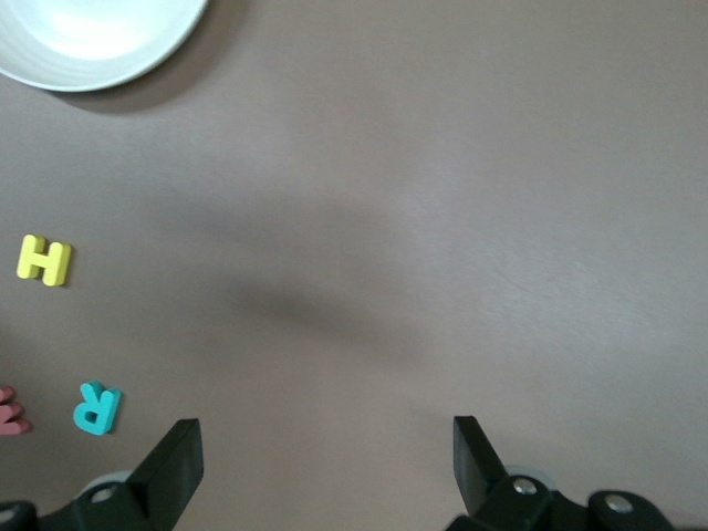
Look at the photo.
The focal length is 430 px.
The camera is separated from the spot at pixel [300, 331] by 29.7 cm.
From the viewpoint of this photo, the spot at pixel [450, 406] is 29.2 cm away.
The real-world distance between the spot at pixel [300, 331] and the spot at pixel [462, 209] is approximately 13.8 cm.
